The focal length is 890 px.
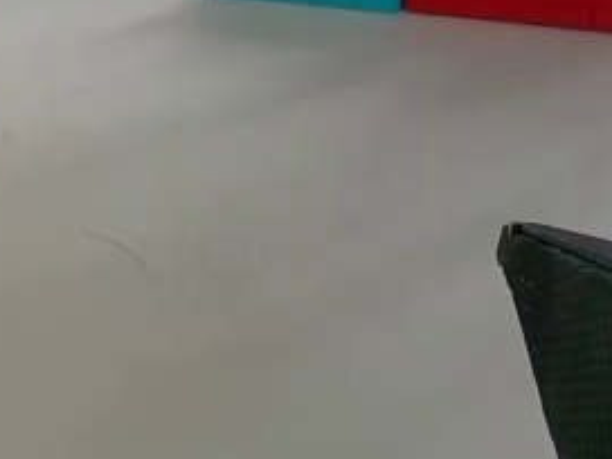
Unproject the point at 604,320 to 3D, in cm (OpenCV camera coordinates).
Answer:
(2.7, 0.8, 8.8)

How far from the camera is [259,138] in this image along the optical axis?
302 mm

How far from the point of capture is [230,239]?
266 mm

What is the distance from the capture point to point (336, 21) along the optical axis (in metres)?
0.351

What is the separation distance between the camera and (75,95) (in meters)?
0.326

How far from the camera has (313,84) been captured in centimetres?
32.3

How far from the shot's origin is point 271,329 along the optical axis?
236 mm

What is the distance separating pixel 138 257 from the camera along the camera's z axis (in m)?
0.261

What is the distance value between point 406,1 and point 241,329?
16.8 centimetres

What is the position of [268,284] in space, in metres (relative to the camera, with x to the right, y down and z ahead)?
(-0.011, 0.015, 0.250)

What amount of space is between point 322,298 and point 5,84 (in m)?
0.168

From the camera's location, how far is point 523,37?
33.7 cm

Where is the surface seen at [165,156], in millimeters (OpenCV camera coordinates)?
(-48, -25, 298)

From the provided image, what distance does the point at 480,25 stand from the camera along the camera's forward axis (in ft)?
1.126
